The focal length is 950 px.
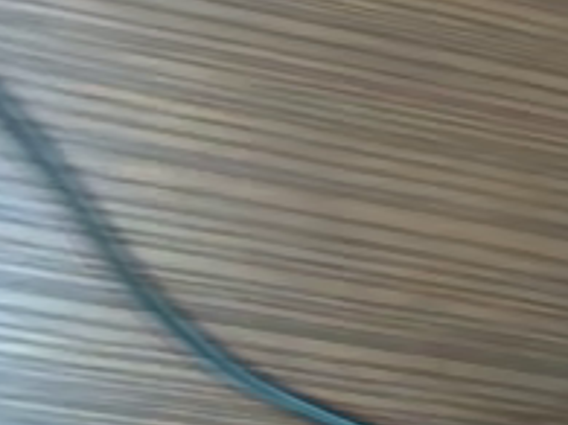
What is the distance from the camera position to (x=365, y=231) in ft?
0.581

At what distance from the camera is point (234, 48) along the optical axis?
18.3cm

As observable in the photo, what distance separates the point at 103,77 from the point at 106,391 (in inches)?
2.23

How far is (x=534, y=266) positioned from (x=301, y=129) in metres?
0.052

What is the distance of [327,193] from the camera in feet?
0.584

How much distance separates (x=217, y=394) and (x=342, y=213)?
0.040 metres

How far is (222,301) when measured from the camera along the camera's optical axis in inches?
6.82

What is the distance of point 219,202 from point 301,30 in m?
0.037

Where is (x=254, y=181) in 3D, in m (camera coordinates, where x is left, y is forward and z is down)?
(0.005, 0.178, -0.006)

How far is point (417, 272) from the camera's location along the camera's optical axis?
176mm

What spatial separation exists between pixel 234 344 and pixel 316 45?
0.193 feet

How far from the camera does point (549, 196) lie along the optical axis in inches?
7.11

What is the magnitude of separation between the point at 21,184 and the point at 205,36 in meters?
0.043

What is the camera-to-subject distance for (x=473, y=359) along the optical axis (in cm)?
17.3

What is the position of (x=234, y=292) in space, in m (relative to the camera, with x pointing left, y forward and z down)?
(0.008, 0.174, 0.014)

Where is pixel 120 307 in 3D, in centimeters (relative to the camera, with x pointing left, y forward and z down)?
(2.8, 17.2, 1.7)

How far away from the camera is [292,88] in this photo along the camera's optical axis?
182 mm

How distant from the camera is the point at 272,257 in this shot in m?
0.175
